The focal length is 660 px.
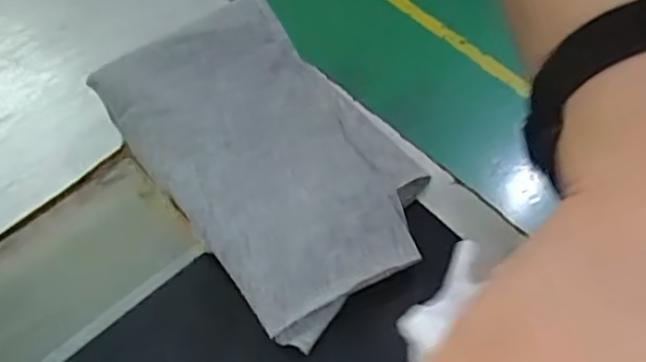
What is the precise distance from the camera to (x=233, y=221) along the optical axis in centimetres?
23.0

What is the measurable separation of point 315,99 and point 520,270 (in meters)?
0.125

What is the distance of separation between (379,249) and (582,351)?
0.088 meters

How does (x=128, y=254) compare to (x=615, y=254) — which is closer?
(x=615, y=254)

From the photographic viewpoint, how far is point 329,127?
0.256 meters

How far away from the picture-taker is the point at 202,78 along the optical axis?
0.263 metres

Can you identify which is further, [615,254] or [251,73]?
[251,73]

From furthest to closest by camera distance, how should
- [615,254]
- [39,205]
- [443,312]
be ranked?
1. [39,205]
2. [443,312]
3. [615,254]

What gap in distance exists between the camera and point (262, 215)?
0.758ft

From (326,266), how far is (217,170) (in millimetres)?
55

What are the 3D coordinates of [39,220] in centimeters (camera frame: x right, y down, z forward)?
(-11.0, 1.5, 25.6)

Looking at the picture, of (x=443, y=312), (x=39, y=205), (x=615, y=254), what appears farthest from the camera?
(x=39, y=205)

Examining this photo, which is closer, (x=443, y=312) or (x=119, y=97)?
(x=443, y=312)

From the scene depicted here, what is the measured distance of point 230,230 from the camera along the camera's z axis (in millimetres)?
228

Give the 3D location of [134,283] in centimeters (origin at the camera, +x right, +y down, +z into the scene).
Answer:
(-6.7, 3.6, 23.6)

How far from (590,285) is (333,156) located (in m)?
0.114

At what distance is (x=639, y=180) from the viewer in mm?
165

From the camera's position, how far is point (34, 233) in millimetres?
253

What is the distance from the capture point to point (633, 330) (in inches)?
5.89

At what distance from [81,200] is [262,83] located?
0.085m

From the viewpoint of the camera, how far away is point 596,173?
0.174 meters

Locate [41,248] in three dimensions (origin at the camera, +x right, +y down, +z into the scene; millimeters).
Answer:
(-106, 25, 249)

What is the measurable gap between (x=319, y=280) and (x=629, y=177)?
10.1 centimetres
